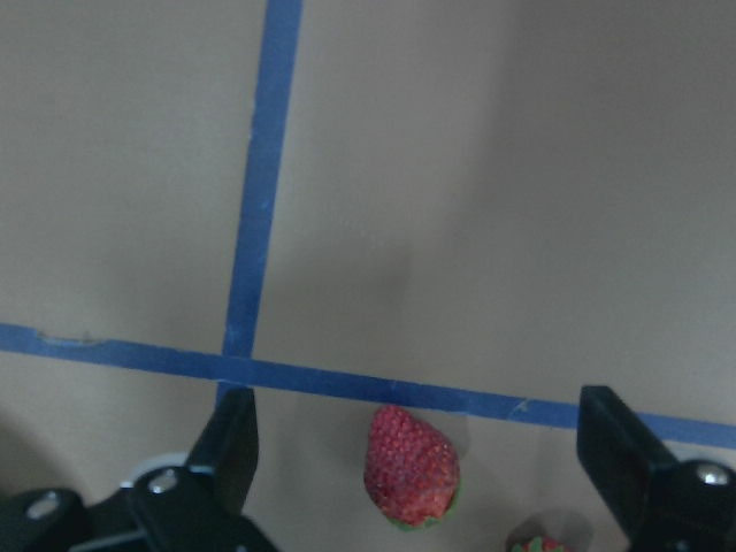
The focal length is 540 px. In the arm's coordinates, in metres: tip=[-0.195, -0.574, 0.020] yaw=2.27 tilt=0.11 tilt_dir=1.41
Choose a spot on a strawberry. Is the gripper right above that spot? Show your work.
Strawberry: at (412, 465)
Going straight down, the gripper lands at: (406, 367)
Gap right in the picture ≈ -0.002 m
Gap up in the picture ≈ -0.022 m
Picture right, in the arm's axes = (cos(yaw), sin(yaw)) = (cos(2.27), sin(2.27)) = (-0.644, 0.765)
Picture up, in the arm's axes = (-sin(yaw), cos(yaw)) = (-0.765, -0.644)
Move = gap right * picture right + gap up * picture up = -0.002 * (-0.644, 0.765) + (-0.022) * (-0.765, -0.644) = (0.018, 0.013) m
Goal = tip + move = (-0.195, -0.574) + (0.018, 0.013) = (-0.177, -0.561) m
Distance to move = sqrt(0.018^2 + 0.013^2) = 0.022 m
Lined up (within 0.02 m)? 0.022 >= 0.02, so no
